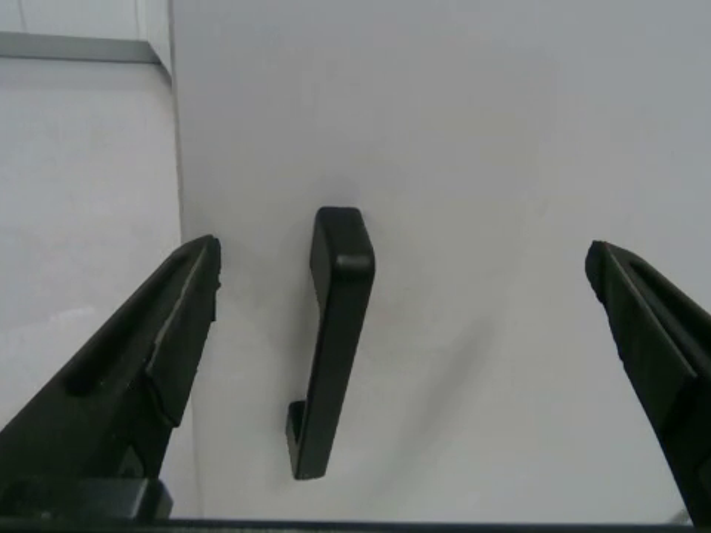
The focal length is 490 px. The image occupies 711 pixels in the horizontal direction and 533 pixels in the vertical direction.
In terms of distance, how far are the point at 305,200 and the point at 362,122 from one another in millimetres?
30

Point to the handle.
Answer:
(332, 341)

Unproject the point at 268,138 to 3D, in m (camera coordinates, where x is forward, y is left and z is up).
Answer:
(0.140, 0.025, 0.037)

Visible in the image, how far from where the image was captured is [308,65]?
5.33 inches

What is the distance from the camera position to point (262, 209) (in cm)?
15.1

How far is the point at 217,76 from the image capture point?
0.426ft

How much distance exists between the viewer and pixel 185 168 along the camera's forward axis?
5.43 inches

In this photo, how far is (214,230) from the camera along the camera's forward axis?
149mm

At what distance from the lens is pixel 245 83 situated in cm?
13.2

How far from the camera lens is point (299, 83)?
5.37 inches

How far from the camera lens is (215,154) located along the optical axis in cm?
13.8

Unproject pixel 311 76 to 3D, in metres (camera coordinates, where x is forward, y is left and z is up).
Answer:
(0.137, 0.012, 0.053)
